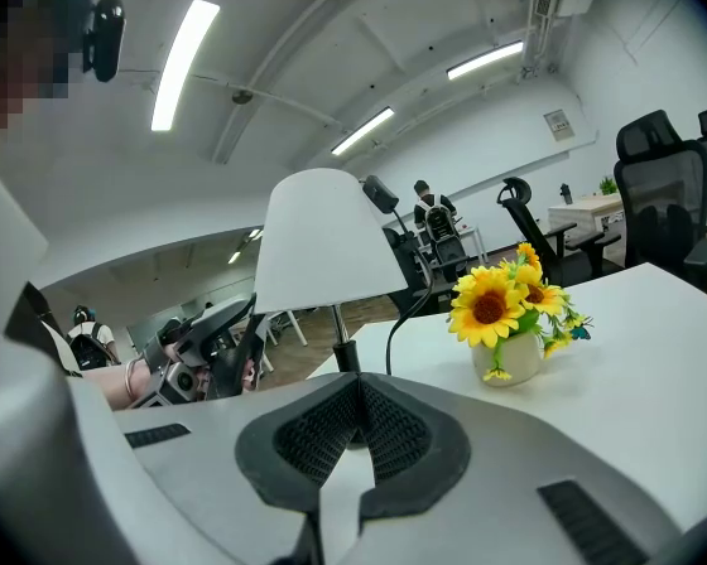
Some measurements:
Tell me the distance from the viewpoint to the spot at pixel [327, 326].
Approximately 363.5 centimeters.

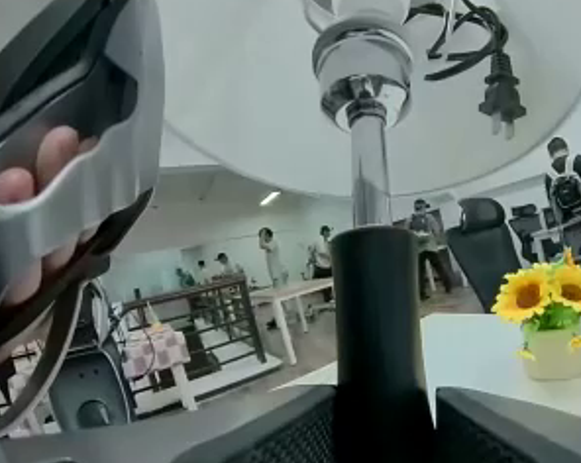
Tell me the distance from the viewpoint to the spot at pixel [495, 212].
Approximately 123.3 centimeters.

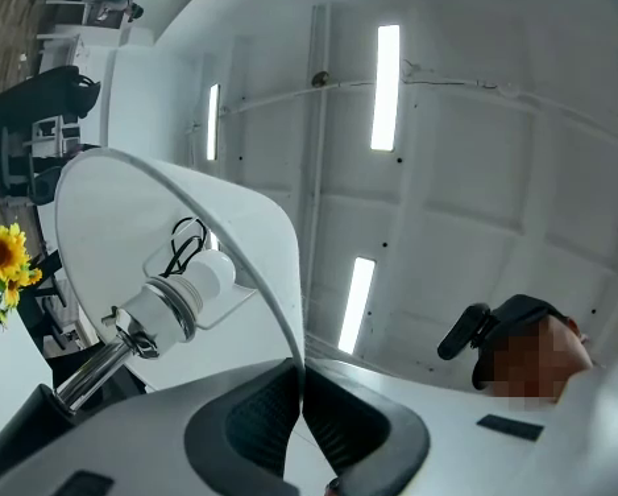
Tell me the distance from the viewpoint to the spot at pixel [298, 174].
Approximately 266.2 centimeters.

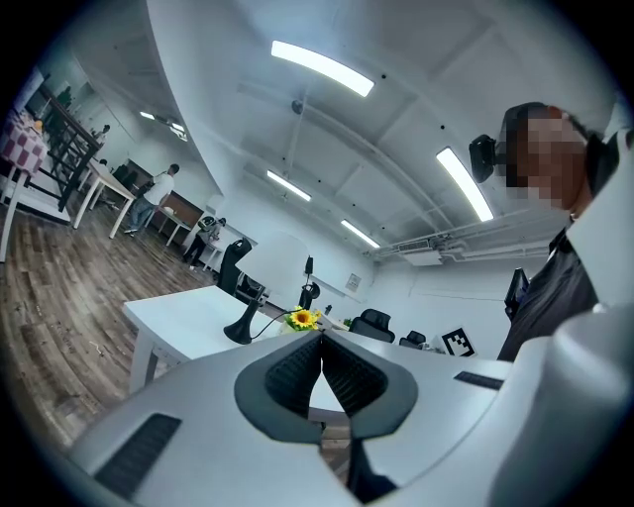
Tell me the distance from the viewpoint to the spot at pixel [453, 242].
Approximately 235.5 centimeters.

